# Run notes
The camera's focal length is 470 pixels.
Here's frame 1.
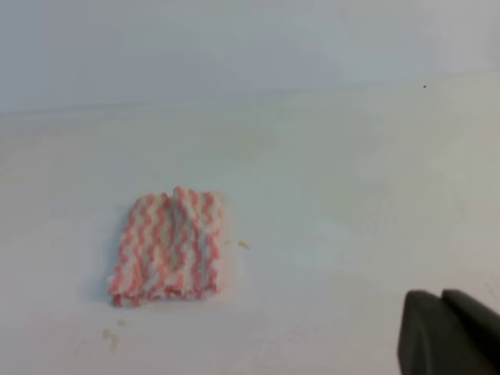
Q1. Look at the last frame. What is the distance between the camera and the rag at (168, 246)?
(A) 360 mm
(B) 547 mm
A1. A

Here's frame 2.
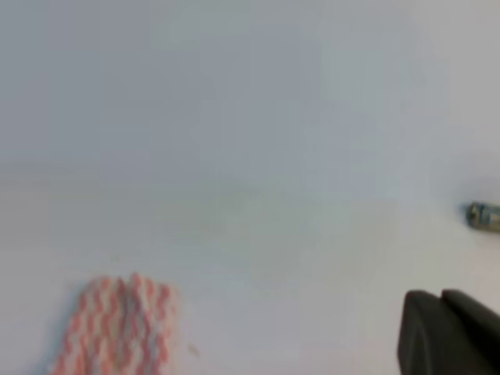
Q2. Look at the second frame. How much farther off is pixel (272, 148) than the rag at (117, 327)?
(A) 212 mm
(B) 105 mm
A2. A

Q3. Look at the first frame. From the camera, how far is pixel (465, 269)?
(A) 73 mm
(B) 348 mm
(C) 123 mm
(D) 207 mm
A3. B

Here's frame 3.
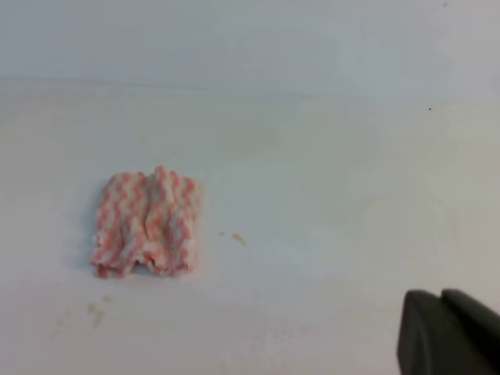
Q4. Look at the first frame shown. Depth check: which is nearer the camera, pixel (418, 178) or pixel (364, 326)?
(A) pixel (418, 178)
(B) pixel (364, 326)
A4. B

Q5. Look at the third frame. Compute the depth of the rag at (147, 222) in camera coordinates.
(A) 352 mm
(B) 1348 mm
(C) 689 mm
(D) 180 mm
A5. A

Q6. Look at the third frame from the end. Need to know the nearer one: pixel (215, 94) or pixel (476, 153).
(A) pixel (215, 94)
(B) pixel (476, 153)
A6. B

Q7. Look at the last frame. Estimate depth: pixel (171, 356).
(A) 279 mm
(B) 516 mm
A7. A

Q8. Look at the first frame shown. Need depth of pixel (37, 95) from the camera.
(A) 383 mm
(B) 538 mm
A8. B

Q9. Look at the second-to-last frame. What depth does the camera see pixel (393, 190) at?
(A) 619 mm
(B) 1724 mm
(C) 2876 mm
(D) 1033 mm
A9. A

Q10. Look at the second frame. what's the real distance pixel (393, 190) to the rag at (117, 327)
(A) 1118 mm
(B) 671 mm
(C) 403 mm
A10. C

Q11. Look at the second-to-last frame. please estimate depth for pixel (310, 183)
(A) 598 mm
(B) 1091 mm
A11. A

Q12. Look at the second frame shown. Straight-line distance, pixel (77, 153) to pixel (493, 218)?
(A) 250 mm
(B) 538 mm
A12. B

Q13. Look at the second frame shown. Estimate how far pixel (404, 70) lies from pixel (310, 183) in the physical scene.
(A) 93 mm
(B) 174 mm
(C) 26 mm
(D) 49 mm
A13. B

